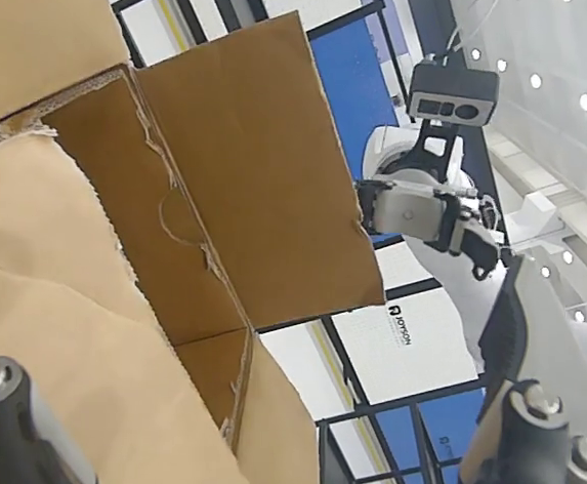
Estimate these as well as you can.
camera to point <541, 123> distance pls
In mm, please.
Its depth is about 6256 millimetres.
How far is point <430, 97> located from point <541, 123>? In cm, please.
Around 675.0 centimetres, point to point.
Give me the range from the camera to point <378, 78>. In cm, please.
Maybe 291.9 centimetres.
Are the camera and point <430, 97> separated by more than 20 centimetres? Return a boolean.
True
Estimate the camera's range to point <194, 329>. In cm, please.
Close to 37.1 centimetres.
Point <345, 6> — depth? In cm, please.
276.1 centimetres or so.
